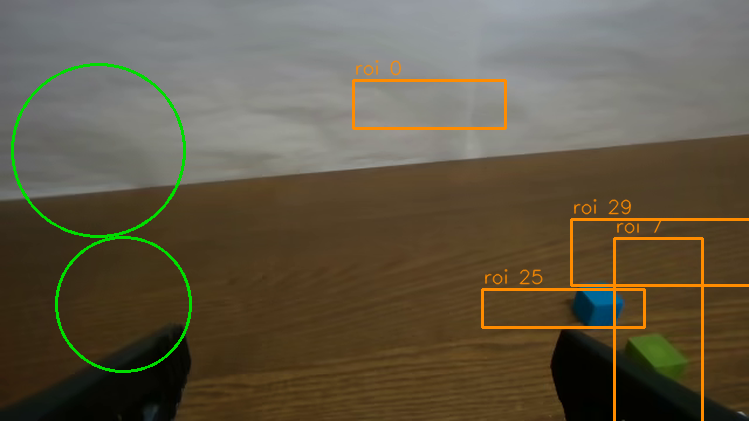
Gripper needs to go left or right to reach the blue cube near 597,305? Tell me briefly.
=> Right, that's it.
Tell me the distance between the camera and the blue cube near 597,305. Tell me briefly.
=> Maybe 314 millimetres.
